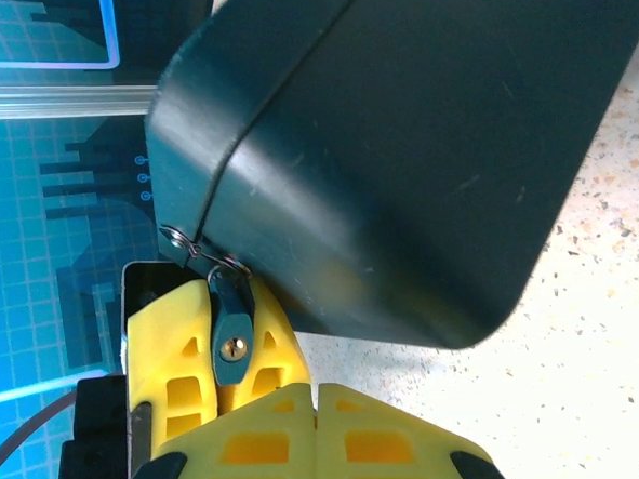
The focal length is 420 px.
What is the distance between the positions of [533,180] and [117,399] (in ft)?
0.564

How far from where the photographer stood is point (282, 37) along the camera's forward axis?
7.2 cm

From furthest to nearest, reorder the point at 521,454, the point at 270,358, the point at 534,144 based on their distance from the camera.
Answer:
the point at 521,454
the point at 270,358
the point at 534,144

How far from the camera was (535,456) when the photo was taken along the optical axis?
19.0 centimetres

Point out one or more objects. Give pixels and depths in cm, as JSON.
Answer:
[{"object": "padlock", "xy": [231, 335], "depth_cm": 12.2}, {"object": "dark box", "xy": [396, 147], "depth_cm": 7.6}]

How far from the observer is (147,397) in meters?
0.120

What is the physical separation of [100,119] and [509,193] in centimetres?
88.0

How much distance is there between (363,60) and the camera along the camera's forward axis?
0.247 feet

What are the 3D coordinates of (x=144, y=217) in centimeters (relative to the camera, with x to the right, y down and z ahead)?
(-33.1, -4.1, 79.2)

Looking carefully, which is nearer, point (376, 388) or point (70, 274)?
point (376, 388)

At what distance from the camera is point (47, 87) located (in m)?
0.746

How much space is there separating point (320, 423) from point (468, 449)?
24 mm

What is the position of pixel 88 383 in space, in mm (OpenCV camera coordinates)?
(-98, 61, 174)

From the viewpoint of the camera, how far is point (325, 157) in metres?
0.072

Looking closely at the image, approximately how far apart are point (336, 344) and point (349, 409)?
0.312 metres

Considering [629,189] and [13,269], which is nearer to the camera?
[629,189]

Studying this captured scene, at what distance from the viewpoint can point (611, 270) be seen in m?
0.149

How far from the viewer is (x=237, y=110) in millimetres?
69
